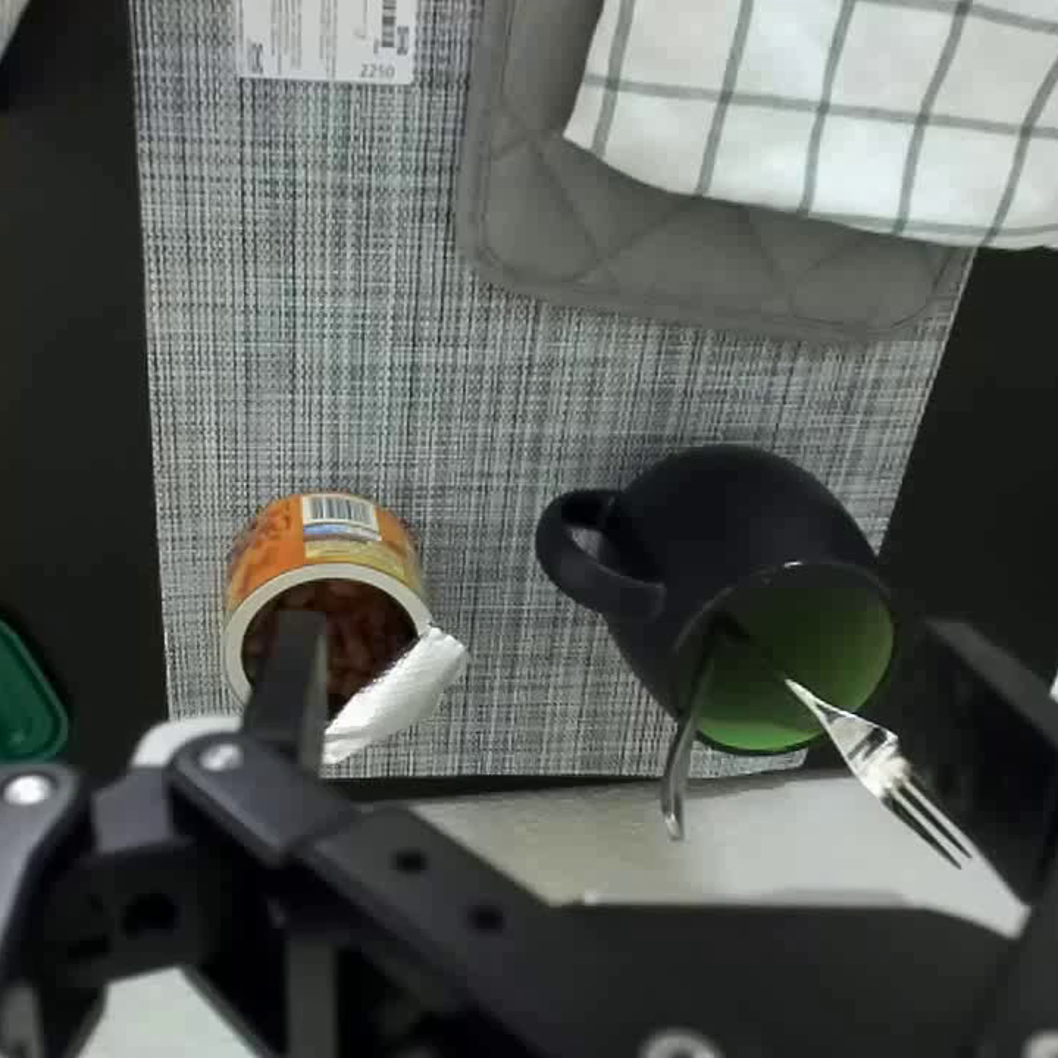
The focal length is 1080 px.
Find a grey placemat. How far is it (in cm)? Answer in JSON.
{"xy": [368, 376], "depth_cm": 43.2}
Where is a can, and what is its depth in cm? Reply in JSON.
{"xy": [321, 534], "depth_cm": 42.1}
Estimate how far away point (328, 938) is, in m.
0.094
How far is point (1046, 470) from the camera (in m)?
0.495
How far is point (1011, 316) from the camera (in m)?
0.453
